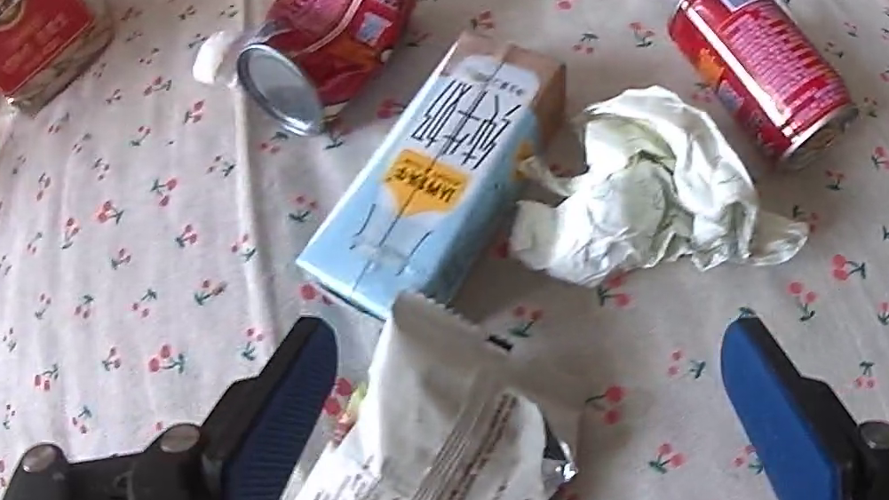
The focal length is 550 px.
- The white snack wrapper at <458, 449> vs the blue milk carton at <418, 212>, which is nearer the lens?
- The white snack wrapper.
- Find the true width of the blue milk carton at <418, 212>. In millimetres, please. Roughly is fine.
- Approx. 50mm.
